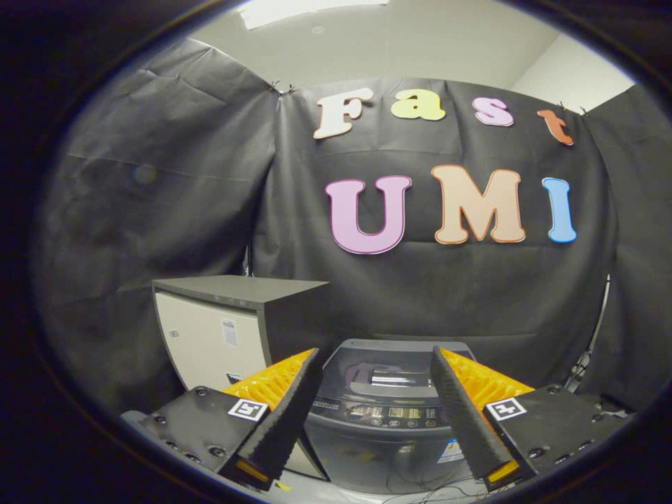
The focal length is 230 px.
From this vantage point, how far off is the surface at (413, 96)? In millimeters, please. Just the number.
721
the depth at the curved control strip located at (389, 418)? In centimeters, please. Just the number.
28.3
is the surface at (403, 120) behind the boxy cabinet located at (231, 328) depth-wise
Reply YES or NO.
YES
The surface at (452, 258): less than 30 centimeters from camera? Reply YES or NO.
NO
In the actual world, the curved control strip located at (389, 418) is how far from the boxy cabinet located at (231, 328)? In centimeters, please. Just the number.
31.7
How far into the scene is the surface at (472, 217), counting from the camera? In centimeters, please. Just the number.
61.5
